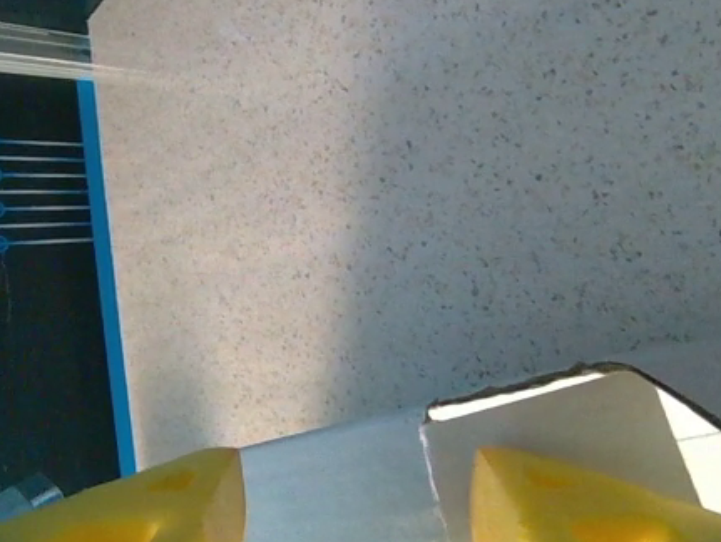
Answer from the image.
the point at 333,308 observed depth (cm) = 39.5
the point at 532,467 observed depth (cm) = 8.3
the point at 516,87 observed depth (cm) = 28.6
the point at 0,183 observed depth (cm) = 67.4
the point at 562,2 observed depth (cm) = 26.6
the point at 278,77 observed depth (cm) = 42.2
